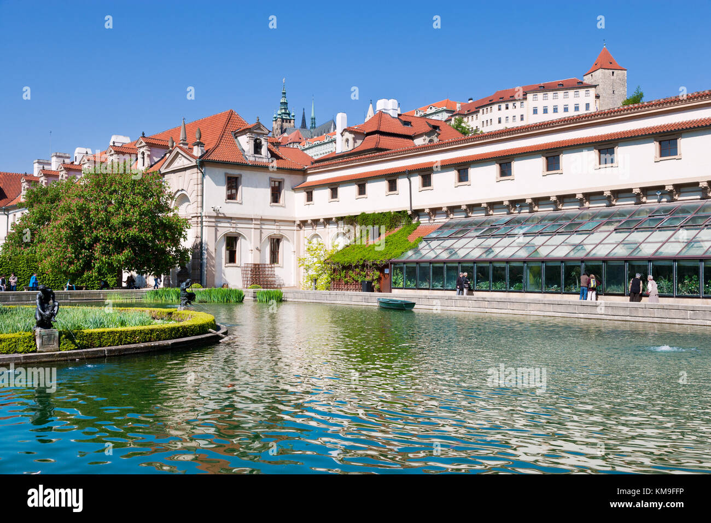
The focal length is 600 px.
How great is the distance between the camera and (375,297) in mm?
36344

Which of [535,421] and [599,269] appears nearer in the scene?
[535,421]

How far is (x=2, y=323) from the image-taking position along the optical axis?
51.9 ft

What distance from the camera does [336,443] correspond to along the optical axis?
763 centimetres

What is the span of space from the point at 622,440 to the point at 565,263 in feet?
82.9

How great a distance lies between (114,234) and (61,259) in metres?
3.55

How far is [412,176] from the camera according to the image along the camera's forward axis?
147 ft

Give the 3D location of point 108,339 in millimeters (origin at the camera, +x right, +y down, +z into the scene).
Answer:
(-6251, 1969, 15125)

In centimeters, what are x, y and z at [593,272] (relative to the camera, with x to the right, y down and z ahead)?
(1221, 55, 3070)

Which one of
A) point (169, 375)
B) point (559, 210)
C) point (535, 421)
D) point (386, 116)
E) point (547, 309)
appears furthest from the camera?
point (386, 116)

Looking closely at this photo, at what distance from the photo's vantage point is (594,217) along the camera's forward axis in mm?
33781

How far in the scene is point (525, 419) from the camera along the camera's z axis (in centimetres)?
891

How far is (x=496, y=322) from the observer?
81.1ft

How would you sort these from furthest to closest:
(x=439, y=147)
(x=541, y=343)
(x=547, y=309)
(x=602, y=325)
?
1. (x=439, y=147)
2. (x=547, y=309)
3. (x=602, y=325)
4. (x=541, y=343)

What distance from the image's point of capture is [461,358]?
14.9 m

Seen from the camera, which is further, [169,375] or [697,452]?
[169,375]

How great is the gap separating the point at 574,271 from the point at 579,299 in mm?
2109

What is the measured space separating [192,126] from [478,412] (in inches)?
2129

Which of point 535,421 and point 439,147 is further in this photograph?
point 439,147

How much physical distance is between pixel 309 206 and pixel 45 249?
2202 centimetres

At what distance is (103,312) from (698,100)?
101ft

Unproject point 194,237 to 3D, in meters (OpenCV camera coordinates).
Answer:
(-13.26, -2.00, 49.31)

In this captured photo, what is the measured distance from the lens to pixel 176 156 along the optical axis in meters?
50.5
